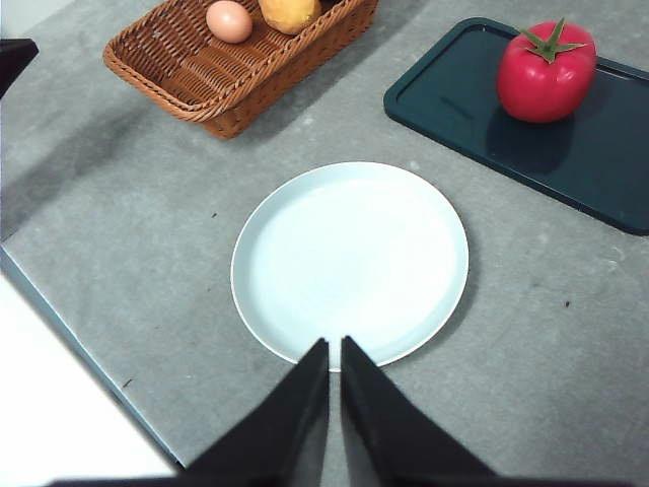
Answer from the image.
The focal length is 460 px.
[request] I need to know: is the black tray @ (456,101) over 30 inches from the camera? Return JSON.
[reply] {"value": false}
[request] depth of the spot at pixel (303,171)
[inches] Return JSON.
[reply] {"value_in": 17.1}
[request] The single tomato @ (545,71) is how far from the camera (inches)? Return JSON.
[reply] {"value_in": 14.1}
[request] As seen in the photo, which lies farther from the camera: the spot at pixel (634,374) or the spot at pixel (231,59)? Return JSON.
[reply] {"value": "spot at pixel (231,59)"}
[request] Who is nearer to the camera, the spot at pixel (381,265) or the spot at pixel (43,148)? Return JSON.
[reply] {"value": "spot at pixel (381,265)"}
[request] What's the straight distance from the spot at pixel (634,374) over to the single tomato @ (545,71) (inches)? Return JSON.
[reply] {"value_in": 9.0}
